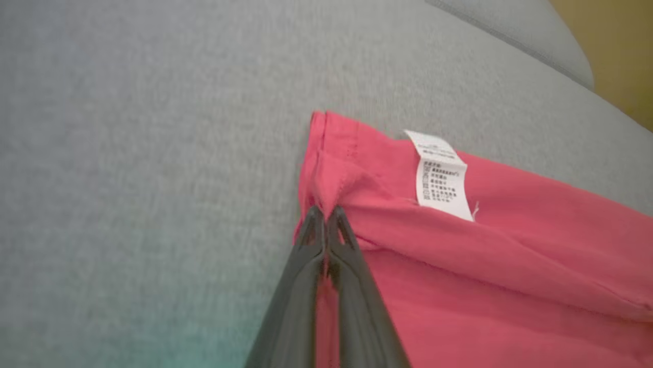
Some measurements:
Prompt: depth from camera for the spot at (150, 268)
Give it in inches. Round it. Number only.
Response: 3

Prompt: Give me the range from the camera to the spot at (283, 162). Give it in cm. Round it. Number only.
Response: 12

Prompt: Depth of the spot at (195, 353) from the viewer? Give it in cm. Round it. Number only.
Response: 8

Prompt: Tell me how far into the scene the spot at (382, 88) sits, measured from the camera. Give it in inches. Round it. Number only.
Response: 7

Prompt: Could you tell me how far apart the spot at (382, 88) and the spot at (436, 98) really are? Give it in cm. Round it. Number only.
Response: 5

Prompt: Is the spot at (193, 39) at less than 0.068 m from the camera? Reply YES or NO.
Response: NO

